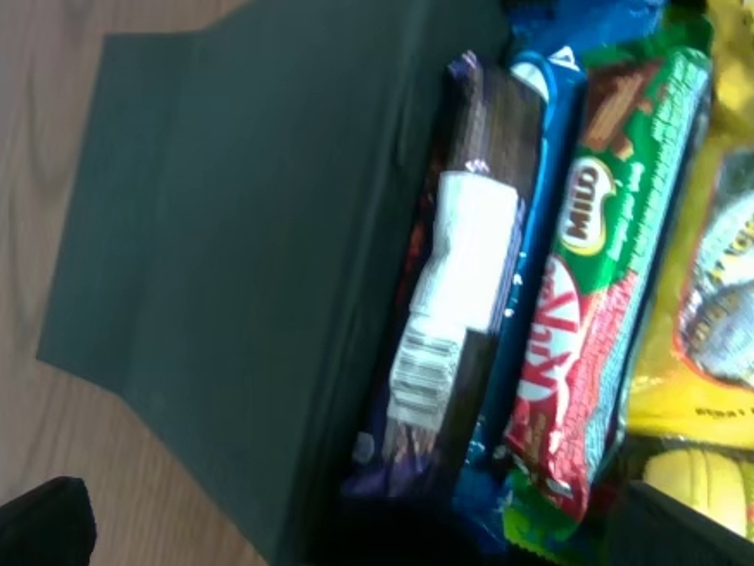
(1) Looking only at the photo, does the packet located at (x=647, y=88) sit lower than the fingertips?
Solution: no
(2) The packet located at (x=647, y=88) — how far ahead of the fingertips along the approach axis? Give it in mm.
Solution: 88
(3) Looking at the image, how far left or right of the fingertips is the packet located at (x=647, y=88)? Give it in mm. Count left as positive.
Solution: -81
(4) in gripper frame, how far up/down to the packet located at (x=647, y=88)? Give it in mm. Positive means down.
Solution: -60
